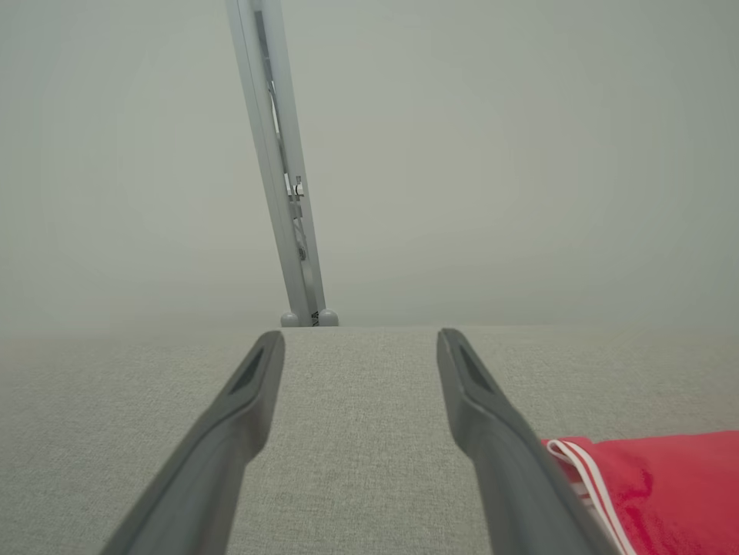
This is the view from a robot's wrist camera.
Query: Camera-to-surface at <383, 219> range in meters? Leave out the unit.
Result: 0.682
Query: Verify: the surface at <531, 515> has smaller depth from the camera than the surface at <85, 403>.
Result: yes
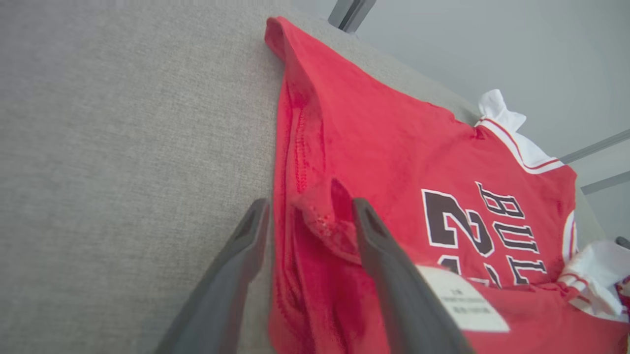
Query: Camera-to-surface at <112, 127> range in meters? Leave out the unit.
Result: 0.113
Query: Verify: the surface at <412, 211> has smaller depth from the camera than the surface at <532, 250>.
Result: yes
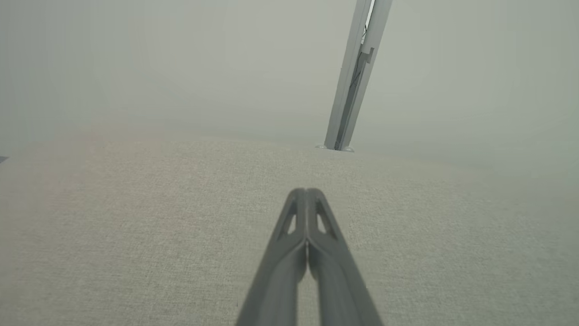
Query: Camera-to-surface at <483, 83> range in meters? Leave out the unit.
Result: 0.679
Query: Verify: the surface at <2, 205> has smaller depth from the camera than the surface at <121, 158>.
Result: yes
